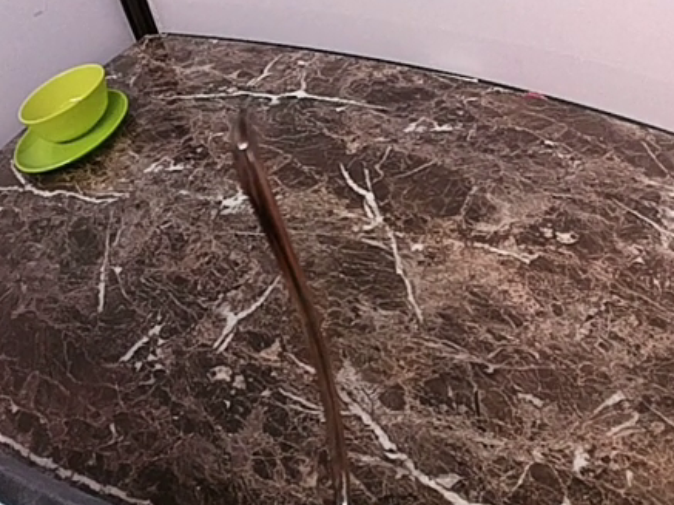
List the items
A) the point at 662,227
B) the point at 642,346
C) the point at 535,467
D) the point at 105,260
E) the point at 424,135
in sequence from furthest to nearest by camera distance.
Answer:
1. the point at 424,135
2. the point at 105,260
3. the point at 662,227
4. the point at 642,346
5. the point at 535,467

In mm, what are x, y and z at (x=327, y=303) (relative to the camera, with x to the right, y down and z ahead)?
(-6, 34, 353)

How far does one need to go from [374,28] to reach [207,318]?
381 millimetres

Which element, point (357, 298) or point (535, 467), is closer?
point (535, 467)

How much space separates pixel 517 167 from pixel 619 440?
23.5 cm

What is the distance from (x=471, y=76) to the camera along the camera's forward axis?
53.3 centimetres

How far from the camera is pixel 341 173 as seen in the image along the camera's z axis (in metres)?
0.44

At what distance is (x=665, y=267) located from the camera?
32.5cm

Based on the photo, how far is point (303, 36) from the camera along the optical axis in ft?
2.04

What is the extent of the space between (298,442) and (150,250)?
0.21 metres

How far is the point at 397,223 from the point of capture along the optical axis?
0.39 meters

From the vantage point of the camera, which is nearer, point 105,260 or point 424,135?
point 105,260

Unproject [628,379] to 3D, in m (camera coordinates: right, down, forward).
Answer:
(0.175, 0.076, 0.279)

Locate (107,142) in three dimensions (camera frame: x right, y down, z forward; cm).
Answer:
(-25.4, -12.1, 53.9)

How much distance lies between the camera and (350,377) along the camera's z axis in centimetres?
31.4

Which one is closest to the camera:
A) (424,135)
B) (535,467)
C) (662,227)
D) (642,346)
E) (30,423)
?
(535,467)

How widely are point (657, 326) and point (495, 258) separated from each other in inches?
4.80

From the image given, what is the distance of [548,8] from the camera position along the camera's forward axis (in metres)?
0.43

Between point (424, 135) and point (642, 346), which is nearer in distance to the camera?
point (642, 346)

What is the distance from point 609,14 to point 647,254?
0.23m

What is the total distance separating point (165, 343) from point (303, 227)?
0.442 ft

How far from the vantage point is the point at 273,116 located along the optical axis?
1.680 ft

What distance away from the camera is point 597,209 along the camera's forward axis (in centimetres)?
37.1
